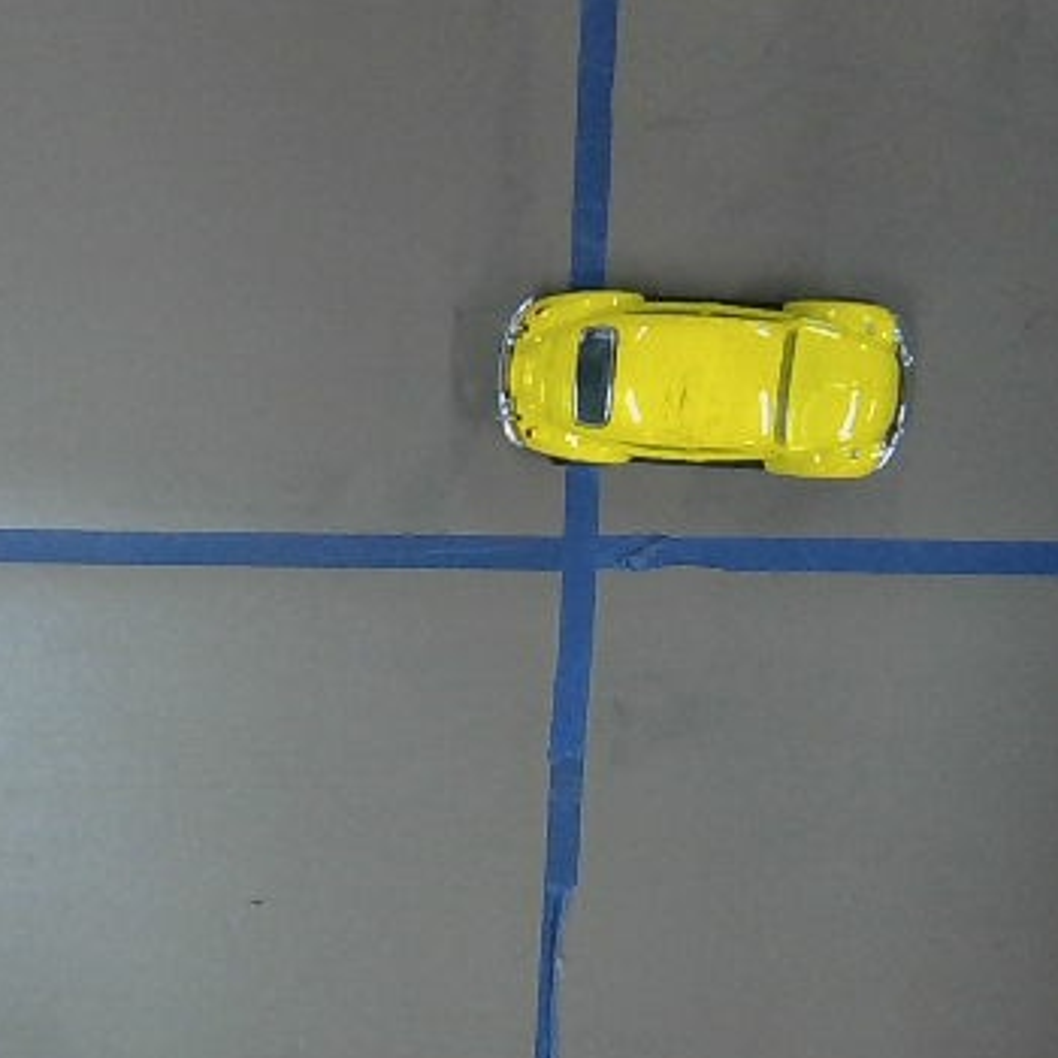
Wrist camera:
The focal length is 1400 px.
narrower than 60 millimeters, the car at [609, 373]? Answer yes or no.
Yes.
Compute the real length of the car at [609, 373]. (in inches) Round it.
Roughly 4 inches.
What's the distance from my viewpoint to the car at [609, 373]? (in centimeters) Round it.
Roughly 37 centimeters.
